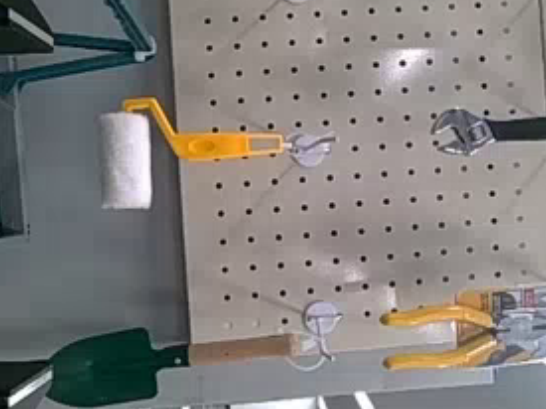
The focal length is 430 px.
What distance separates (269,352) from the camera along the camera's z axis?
1.159 feet

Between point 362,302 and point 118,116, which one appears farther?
point 362,302

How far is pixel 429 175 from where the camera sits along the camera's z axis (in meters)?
0.456

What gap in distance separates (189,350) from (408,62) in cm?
36.0

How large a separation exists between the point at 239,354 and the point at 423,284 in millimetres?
215

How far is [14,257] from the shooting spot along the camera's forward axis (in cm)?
47.0

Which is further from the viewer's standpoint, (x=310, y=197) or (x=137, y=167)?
(x=310, y=197)

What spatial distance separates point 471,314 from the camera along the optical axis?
0.366 meters

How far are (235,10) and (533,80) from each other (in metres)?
0.326

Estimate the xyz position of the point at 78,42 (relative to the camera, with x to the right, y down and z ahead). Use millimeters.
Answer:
(-151, -126, 329)

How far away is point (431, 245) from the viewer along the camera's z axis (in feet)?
1.493

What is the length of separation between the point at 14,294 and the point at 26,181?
0.420 ft

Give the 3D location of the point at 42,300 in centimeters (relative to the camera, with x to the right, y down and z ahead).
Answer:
(-25.8, 10.8, 47.1)

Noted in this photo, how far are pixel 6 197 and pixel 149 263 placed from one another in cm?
17.9

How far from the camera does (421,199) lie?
1.494 feet

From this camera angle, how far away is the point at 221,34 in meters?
0.448

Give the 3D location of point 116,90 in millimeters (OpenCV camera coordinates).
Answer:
(-175, -128, 476)

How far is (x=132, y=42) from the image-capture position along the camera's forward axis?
1.067ft

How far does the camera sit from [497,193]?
0.460 metres

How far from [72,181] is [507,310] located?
1.487 feet

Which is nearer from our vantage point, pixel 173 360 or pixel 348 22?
pixel 173 360

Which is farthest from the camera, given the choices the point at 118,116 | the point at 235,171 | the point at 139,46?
the point at 235,171

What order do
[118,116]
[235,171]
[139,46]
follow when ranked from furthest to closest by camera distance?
[235,171], [118,116], [139,46]
